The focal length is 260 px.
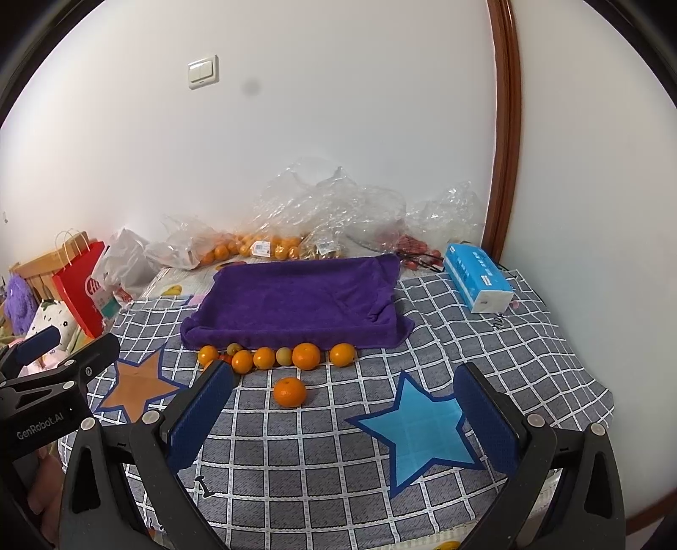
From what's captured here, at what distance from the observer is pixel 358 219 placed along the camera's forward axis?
545 millimetres

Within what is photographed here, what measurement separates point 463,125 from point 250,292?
2.188 ft

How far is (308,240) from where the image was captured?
597 mm

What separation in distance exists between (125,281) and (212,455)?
0.633 metres

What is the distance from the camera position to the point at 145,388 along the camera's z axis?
0.301 m

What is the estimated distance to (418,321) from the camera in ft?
1.363

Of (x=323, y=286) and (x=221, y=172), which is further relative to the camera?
(x=221, y=172)

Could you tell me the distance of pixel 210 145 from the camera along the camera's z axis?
1.778ft

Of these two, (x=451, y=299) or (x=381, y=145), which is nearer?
(x=451, y=299)

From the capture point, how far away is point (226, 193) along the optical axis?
62.5 cm

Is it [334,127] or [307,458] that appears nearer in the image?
[307,458]

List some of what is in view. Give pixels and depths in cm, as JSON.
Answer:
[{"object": "bedspread", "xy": [487, 338], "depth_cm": 37.5}, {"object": "purple towel-lined tray", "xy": [295, 298], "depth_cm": 48.6}, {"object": "lone orange", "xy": [289, 391], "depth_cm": 29.8}, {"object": "blue tissue pack", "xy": [478, 277], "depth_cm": 42.2}]

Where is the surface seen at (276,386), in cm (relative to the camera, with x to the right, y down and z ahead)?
(-8.6, 12.5, 31.0)

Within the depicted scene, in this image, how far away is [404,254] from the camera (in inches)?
22.53

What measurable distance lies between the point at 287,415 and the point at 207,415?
0.239 m

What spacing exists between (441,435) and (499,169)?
26.22 inches

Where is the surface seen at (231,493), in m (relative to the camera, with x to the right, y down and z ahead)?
(-0.124, 0.226, 0.202)

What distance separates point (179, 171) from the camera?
0.572 metres
